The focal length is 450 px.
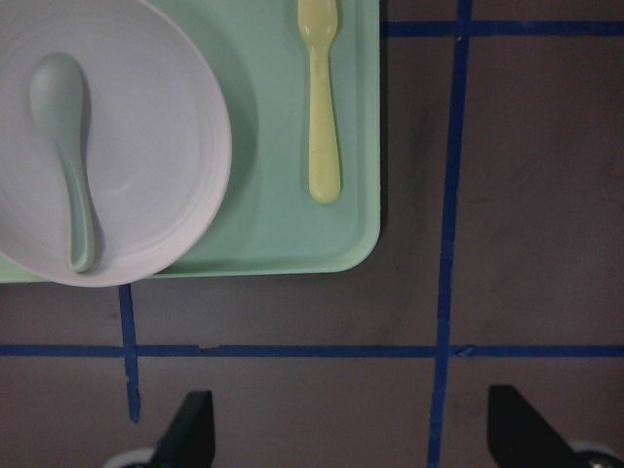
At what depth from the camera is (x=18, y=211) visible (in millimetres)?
327

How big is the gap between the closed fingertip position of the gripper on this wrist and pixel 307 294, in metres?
0.18

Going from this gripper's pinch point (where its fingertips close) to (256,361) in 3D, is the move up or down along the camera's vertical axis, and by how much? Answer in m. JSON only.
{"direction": "down", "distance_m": 0.040}

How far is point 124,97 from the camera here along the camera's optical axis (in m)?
0.31

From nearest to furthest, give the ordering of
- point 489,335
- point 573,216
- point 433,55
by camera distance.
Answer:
point 433,55
point 573,216
point 489,335

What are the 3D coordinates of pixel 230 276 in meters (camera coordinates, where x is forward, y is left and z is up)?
(0.337, 0.062, -0.030)

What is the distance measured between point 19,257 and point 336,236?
229 mm

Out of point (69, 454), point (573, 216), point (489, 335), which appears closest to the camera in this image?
point (573, 216)

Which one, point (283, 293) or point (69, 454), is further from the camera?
point (69, 454)

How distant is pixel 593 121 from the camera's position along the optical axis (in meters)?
0.31

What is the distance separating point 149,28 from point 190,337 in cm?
21.9

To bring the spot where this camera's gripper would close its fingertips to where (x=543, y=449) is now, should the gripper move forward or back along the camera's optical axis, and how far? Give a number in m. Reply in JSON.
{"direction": "back", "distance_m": 0.050}

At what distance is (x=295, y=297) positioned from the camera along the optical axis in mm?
340

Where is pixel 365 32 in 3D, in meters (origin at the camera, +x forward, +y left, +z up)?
(0.298, -0.034, 0.134)

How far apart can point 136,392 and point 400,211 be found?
0.820 ft

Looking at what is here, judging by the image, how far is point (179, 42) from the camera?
0.29 meters

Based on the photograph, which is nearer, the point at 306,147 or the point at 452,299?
the point at 306,147

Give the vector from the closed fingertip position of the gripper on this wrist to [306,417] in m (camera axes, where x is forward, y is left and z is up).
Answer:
(0.202, 0.018, -0.088)

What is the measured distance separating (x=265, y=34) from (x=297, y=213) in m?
0.12

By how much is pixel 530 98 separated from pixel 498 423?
245 mm

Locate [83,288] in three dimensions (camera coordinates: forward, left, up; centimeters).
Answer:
(34.1, 17.3, -4.0)

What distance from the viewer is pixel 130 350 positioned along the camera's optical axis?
0.35 meters

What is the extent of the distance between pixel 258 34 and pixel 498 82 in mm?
164

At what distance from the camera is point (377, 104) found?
30.2 centimetres

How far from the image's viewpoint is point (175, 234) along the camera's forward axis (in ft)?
1.05

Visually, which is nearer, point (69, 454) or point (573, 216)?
point (573, 216)

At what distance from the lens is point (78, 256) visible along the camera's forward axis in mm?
328
